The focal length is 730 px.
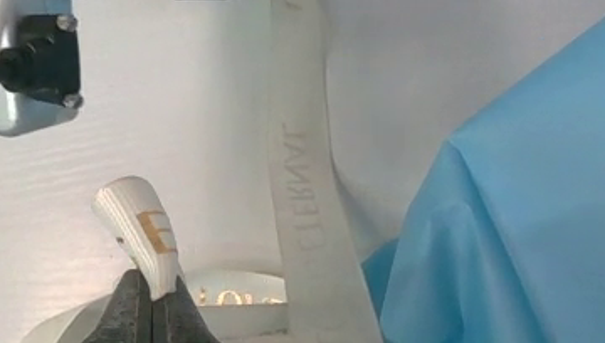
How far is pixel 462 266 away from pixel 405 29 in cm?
12.5

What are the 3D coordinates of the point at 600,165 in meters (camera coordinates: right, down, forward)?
(0.072, -0.001, 0.196)

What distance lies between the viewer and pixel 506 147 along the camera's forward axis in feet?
0.693

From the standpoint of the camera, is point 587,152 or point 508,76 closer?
point 587,152

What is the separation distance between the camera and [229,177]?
29.2 cm

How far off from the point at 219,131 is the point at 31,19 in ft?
0.457

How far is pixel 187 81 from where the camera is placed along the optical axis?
308 millimetres

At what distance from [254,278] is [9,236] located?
111 millimetres

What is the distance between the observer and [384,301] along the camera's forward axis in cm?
22.4

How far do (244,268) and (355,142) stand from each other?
0.212 feet

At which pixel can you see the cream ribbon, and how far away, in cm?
(148, 227), 12.9 cm

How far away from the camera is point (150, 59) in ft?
1.030

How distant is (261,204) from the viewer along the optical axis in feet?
0.942

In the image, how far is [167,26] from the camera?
1.042 ft

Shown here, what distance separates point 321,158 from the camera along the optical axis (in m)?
0.288

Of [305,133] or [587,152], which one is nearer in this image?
[587,152]

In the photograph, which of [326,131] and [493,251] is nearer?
[493,251]

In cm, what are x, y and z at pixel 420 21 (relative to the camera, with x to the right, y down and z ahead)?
(4.4, -5.9, 30.1)
